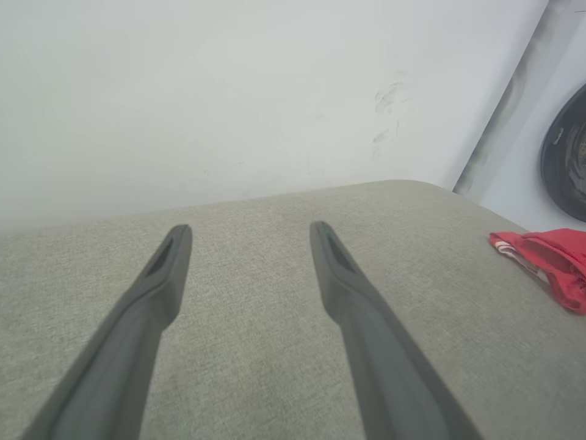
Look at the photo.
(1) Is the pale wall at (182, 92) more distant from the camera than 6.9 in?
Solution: yes
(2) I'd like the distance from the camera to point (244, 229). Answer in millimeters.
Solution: Maybe 319 mm.
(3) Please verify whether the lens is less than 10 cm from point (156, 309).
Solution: yes
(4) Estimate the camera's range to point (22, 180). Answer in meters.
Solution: It's roughly 0.364 m from the lens.
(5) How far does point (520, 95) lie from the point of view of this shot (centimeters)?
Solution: The camera is 91.2 cm from point (520, 95).
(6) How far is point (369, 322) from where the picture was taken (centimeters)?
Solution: The depth is 7.1 cm.
